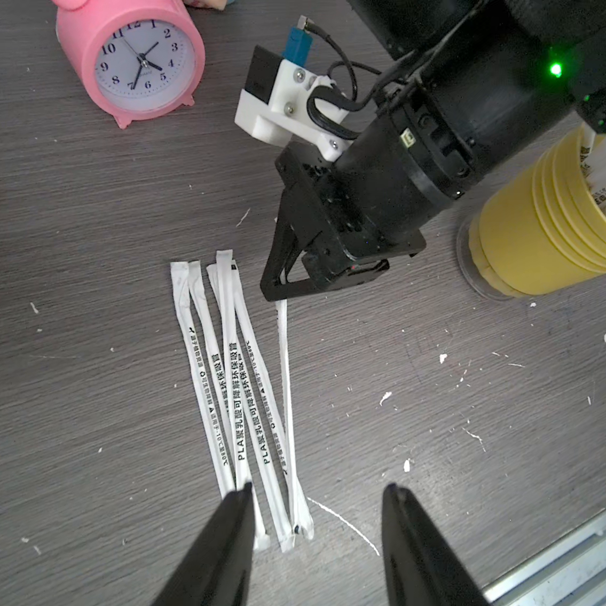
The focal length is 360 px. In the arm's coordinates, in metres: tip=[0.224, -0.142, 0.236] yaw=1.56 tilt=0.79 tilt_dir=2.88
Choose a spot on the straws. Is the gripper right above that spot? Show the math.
Straws: pixel (239, 388)
Going straight down, the gripper lands at: (250, 451)
Gap right in the picture ≈ -0.011 m
Gap up in the picture ≈ 0.049 m
Picture right, in the arm's axes = (cos(yaw), sin(yaw)) = (cos(1.56), sin(1.56)) = (0.011, 1.000)
Picture up, in the arm's axes = (-sin(yaw), cos(yaw)) = (-1.000, 0.011)
Move = gap right * picture right + gap up * picture up = -0.011 * (0.011, 1.000) + 0.049 * (-1.000, 0.011) = (-0.049, -0.010) m
Target = tip + move = (0.224, -0.142) + (-0.049, -0.010) = (0.175, -0.152) m
Length of the move = sqrt((-0.049)^2 + (-0.010)^2) = 0.050 m
Lined up (within 0.02 m)? 0.050 >= 0.02, so no
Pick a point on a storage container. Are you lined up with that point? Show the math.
Storage container: pixel (532, 232)
Going straight down, the gripper lands at: (250, 451)
Gap right in the picture ≈ 0.220 m
Gap up in the picture ≈ 0.164 m
Picture right, in the arm's axes = (cos(yaw), sin(yaw)) = (cos(1.56), sin(1.56)) = (0.011, 1.000)
Picture up, in the arm's axes = (-sin(yaw), cos(yaw)) = (-1.000, 0.011)
Move = gap right * picture right + gap up * picture up = 0.220 * (0.011, 1.000) + 0.164 * (-1.000, 0.011) = (-0.162, 0.222) m
Target = tip + move = (0.224, -0.142) + (-0.162, 0.222) = (0.062, 0.080) m
Length of the move = sqrt((-0.162)^2 + 0.222^2) = 0.275 m
Lined up (within 0.02 m)? 0.275 >= 0.02, so no
